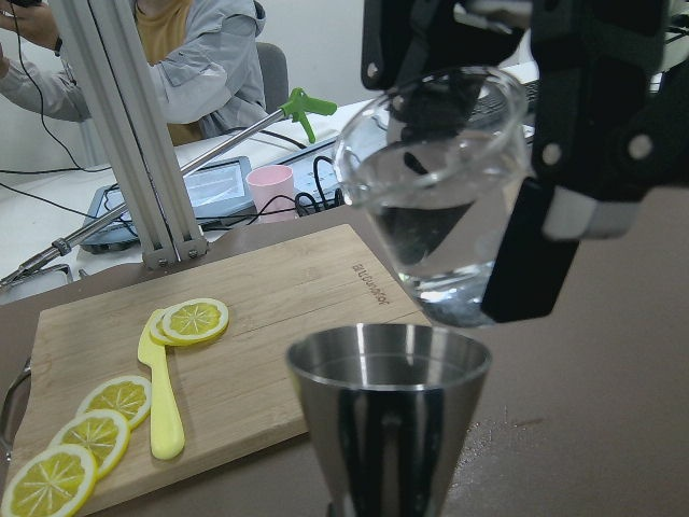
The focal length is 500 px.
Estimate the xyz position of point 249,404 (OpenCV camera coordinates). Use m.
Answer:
(-0.070, 0.105, 0.369)

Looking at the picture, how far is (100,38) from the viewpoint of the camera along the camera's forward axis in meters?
0.434

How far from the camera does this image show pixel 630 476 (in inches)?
12.17

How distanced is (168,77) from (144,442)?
2.947 feet

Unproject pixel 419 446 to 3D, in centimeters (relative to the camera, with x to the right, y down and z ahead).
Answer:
(1.5, 3.9, 10.5)

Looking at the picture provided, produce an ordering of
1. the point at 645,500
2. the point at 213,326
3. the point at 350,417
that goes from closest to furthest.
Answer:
the point at 350,417 → the point at 645,500 → the point at 213,326

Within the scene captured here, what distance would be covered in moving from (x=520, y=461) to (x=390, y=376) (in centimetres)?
24.2

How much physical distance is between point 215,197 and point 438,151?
0.781m

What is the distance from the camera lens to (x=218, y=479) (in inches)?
13.34

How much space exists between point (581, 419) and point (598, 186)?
0.290 meters

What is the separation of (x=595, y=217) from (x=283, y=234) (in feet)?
1.613

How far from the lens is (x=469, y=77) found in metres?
0.136

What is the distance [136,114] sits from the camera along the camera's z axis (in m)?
0.474

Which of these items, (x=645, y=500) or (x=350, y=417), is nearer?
(x=350, y=417)

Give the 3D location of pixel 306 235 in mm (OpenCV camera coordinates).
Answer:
(-45, -30, 583)

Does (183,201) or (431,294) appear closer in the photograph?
(431,294)

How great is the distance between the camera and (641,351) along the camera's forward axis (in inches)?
15.36

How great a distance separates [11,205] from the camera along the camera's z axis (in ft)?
3.351

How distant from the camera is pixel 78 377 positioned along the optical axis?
410mm

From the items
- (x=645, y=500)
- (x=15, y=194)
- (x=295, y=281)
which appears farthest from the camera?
(x=15, y=194)

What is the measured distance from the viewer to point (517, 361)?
396 mm

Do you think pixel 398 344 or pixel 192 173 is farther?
pixel 192 173

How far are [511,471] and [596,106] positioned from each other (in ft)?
0.909
